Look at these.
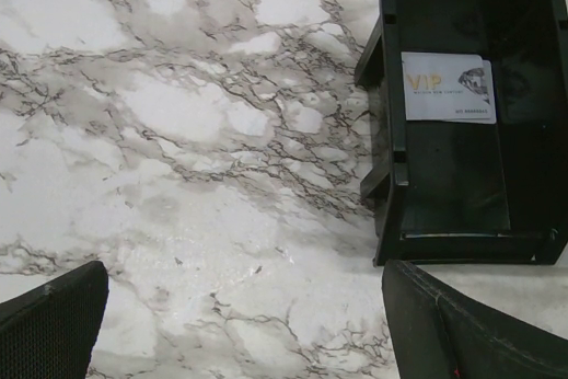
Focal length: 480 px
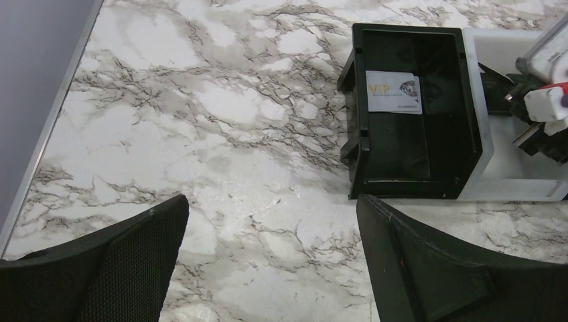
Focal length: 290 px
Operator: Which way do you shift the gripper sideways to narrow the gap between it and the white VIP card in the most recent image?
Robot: right
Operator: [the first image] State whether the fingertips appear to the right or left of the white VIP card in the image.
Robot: left
